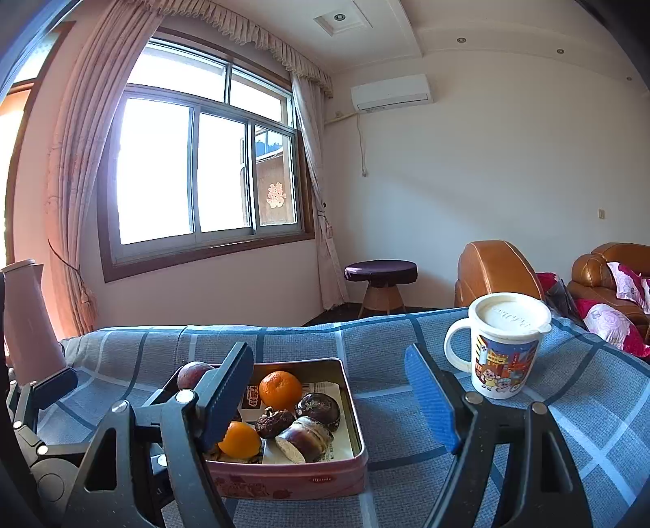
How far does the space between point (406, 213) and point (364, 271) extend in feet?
2.675

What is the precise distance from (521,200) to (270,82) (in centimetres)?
253.1

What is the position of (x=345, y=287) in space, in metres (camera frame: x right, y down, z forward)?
(0.182, 0.078, 2.553)

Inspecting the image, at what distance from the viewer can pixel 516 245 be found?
1.825 meters

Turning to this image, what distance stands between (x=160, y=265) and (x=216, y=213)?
0.587m

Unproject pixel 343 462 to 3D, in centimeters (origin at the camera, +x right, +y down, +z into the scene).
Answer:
(1.1, 11.9, 13.1)

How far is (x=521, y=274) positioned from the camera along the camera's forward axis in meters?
0.884

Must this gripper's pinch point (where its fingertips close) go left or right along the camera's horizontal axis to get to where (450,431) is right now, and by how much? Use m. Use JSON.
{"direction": "right", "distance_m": 0.040}

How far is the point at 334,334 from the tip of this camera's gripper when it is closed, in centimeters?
19.9

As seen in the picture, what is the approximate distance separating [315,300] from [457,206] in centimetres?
164.2

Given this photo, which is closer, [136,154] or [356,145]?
[136,154]

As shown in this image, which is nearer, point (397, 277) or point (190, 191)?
point (190, 191)

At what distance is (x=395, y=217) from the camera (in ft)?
7.638

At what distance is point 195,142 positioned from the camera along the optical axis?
1.246 metres

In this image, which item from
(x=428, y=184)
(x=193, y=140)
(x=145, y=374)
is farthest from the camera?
(x=428, y=184)

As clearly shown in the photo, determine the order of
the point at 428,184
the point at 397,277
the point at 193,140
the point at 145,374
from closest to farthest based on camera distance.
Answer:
the point at 145,374 → the point at 193,140 → the point at 397,277 → the point at 428,184

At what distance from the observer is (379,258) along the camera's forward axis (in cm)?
248.6

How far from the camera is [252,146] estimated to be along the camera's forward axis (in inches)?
66.02

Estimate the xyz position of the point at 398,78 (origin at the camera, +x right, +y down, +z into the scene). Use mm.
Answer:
(700, -1990, 1803)

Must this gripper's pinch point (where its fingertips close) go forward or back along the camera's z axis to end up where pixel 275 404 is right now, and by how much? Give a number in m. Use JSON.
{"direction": "forward", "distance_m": 0.105}

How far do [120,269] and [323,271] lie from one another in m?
1.811

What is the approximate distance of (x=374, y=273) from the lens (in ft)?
6.199

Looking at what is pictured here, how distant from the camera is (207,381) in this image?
0.269ft

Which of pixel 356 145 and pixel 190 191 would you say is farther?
pixel 356 145

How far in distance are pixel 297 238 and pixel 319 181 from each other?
0.599 m

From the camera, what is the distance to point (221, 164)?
1.508m

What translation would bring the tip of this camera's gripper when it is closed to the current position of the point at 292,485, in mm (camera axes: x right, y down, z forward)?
(-26, 109, 1)
